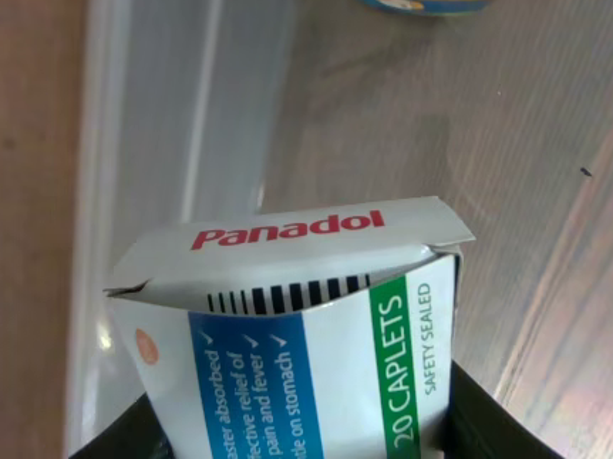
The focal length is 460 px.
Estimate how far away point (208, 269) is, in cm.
6.3
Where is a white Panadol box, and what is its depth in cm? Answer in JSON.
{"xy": [285, 311], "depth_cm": 6.2}
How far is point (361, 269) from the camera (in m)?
0.062
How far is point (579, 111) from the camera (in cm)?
15.7
